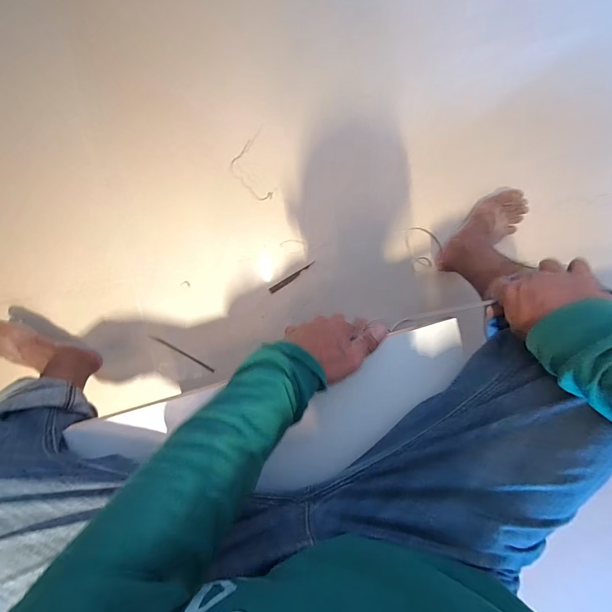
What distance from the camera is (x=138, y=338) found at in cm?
77.7

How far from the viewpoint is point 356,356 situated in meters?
0.370

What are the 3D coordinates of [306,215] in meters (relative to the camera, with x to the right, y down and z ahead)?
(0.000, -0.208, 0.737)

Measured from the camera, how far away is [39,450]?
380 mm

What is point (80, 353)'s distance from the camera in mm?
708

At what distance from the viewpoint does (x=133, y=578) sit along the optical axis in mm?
195

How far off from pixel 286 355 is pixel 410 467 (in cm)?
18.1

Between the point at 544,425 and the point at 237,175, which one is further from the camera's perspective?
the point at 237,175

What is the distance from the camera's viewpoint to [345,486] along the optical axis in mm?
357

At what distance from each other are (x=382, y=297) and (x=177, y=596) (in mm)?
676

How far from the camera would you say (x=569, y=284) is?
1.077 ft

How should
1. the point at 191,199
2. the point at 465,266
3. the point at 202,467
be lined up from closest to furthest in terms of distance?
1. the point at 202,467
2. the point at 465,266
3. the point at 191,199

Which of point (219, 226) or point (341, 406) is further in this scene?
point (219, 226)

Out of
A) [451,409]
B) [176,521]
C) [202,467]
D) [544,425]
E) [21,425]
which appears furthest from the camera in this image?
[21,425]

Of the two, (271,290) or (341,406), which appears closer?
(341,406)

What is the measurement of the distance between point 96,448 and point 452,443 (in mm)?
481

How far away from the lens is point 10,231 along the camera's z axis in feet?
3.129

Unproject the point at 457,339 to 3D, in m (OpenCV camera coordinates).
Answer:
(0.205, 0.046, 0.431)

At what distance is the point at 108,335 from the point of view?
77.6cm

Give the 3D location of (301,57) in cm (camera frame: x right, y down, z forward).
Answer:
(-1.1, -54.4, 69.9)

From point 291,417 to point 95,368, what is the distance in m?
0.642

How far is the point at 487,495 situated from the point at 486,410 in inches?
3.15

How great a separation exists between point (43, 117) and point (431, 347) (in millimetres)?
1507
